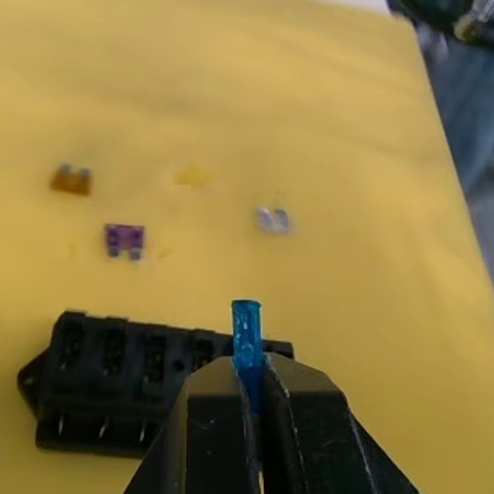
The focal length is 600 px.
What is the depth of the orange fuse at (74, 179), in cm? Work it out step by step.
Real span ≈ 1.9 cm
Edges: (53, 175), (92, 183)
Span in the image = √((92 − 53)² + (183 − 175)²) = 40 px
Distance = focal length × real span ÷ span in the image = 600 × 1.9 ÷ 40 = 28.5 cm
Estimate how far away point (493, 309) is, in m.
0.312
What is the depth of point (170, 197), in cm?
30.8
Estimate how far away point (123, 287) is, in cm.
26.7
